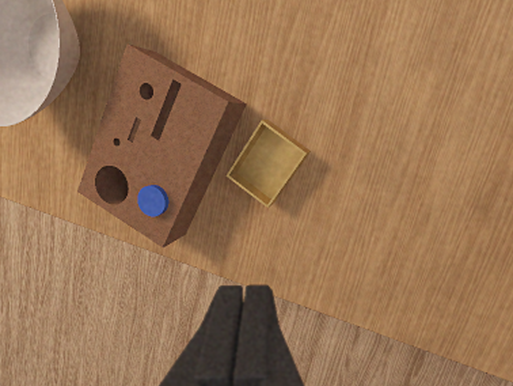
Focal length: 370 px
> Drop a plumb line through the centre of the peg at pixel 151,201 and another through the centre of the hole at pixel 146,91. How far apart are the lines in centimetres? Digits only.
12.6
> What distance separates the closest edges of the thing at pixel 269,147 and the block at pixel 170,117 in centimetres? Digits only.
2.4
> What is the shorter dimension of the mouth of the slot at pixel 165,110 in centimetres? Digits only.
1.2
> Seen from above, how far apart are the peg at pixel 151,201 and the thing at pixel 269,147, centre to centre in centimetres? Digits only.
13.7
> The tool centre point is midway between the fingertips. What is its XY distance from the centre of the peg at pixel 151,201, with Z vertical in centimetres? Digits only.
22.1
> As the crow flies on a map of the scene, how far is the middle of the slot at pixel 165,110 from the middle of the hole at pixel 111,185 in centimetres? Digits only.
12.2
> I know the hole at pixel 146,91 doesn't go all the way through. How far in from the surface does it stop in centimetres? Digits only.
1.8
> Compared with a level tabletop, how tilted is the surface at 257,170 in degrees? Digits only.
0
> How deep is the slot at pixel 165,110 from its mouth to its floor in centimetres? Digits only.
1.3
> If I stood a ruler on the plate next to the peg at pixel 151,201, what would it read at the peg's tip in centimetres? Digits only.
0.8
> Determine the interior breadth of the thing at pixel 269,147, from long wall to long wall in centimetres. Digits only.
5.9
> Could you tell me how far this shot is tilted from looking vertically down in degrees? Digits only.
22
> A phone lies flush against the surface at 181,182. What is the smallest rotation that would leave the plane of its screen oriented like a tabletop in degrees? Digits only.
0
